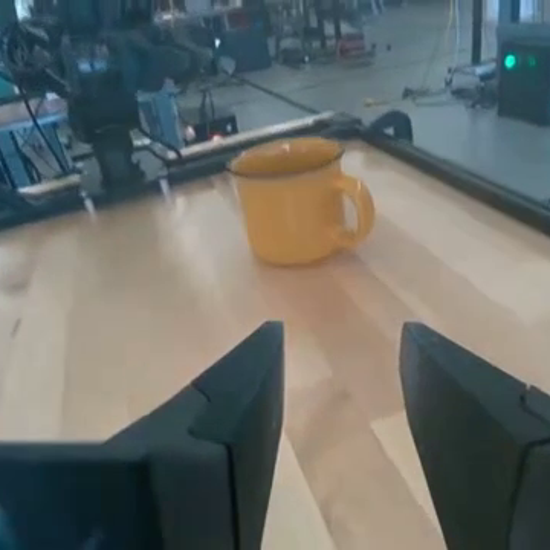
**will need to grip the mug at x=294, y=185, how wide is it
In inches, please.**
around 4.4 inches

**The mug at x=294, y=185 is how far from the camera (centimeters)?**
around 42.2 centimeters

